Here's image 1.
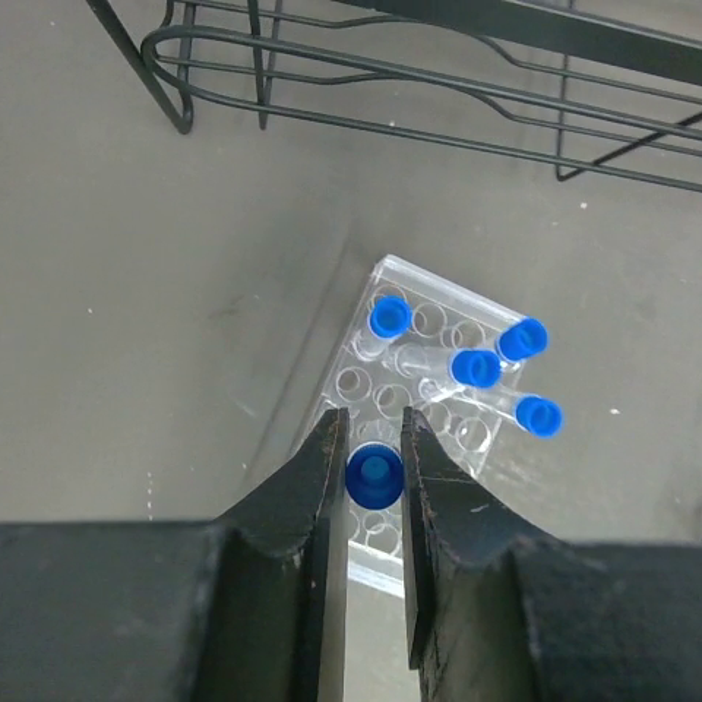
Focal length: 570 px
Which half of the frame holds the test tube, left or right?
right
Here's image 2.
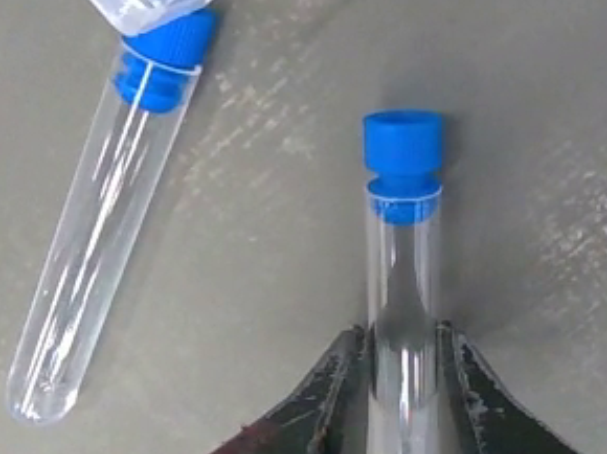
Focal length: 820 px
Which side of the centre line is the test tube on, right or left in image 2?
left
